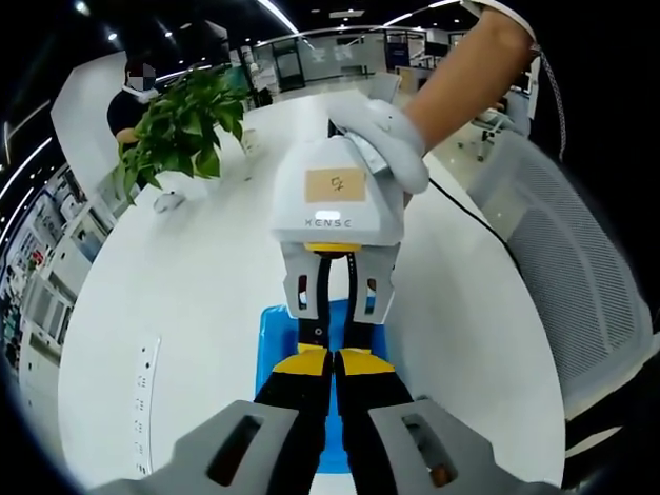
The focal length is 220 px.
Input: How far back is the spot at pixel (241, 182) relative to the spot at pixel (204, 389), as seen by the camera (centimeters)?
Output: 32.5
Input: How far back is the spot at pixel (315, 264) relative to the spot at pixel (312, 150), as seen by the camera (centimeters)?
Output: 6.2
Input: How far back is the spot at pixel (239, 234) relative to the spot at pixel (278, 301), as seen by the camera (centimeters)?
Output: 10.8
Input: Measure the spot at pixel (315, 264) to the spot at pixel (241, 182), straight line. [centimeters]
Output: 47.2
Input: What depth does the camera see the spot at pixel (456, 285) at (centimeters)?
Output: 25.9
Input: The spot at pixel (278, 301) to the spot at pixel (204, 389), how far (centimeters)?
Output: 16.3
